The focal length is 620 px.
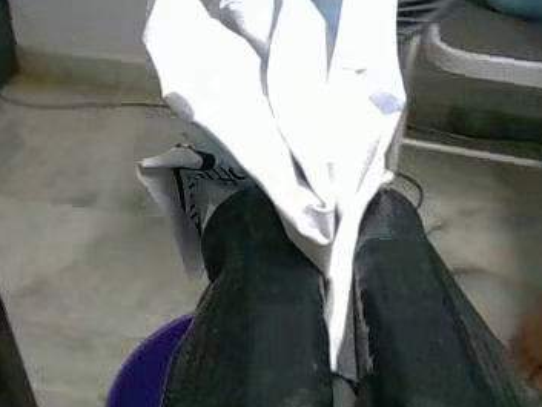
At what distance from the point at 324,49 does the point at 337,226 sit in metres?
0.028

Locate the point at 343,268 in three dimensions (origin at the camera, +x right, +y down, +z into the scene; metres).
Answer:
(0.008, 0.007, 0.070)

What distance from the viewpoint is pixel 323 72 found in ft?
0.276

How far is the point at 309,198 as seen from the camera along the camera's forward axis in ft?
0.237

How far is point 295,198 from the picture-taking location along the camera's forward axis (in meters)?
0.072

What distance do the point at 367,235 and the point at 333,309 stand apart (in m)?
0.011

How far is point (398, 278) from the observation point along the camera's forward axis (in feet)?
0.223

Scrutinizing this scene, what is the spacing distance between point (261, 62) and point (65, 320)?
101.6 cm

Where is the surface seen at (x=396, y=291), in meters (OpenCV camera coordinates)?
(0.013, 0.009, 0.066)

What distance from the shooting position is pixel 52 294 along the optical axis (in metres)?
1.060

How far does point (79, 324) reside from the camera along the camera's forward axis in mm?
1017

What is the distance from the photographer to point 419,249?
0.240ft

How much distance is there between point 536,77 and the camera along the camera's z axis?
0.991 metres

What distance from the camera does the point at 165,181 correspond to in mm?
116

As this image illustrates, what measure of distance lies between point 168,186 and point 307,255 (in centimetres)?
5.1

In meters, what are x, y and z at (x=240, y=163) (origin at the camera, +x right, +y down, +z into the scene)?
(-0.004, -0.005, 0.074)

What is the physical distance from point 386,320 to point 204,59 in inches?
1.66

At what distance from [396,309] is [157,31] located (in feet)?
0.164
